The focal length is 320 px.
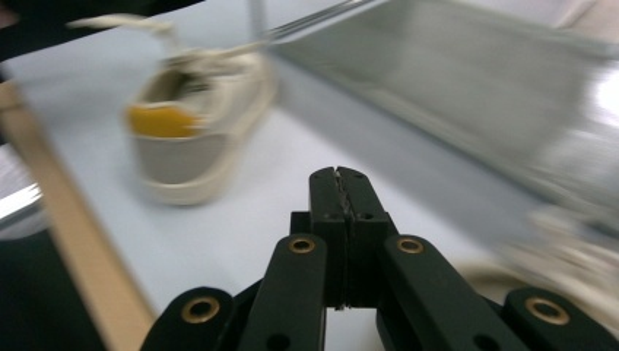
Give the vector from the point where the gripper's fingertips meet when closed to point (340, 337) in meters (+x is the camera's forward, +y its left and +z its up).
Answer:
(0.049, -0.007, -0.076)

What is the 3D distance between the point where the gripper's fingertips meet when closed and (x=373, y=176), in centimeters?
12.6

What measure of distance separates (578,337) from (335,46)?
1.164 feet

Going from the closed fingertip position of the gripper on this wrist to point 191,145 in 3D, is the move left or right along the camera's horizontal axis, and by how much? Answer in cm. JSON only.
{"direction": "left", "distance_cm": 8.1}

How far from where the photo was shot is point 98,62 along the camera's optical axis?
35.0 centimetres

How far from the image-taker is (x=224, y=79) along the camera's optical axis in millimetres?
237

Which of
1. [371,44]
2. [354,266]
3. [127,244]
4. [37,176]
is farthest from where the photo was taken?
[371,44]

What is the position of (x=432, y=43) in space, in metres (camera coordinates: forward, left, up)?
(0.359, -0.141, 0.150)

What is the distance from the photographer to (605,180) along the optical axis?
0.223 m

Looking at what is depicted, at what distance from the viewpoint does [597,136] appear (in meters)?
0.252

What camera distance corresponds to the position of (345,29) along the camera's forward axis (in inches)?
15.12

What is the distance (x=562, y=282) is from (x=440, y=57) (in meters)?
0.246

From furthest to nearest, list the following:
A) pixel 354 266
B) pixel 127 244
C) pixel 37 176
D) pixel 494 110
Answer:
1. pixel 494 110
2. pixel 37 176
3. pixel 127 244
4. pixel 354 266

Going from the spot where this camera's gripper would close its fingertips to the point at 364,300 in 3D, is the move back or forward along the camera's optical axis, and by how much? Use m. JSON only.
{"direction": "back", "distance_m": 0.033}

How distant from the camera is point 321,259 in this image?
0.067m

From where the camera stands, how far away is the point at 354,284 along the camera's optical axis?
7.9 cm

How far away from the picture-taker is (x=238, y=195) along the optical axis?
22.3 cm

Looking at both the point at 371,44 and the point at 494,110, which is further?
the point at 371,44

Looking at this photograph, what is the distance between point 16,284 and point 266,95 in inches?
8.28

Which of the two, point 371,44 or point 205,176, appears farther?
point 371,44

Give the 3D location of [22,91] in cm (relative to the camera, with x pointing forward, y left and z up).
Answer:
(31.5, 28.6, 8.4)

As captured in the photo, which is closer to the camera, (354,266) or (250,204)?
(354,266)

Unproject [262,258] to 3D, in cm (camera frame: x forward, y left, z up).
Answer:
(19.1, 2.8, -5.0)

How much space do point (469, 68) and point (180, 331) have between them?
0.355 m

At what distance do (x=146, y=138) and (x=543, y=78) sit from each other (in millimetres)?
355

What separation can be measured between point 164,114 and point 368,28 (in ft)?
0.961

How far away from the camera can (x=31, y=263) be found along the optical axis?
0.196 meters
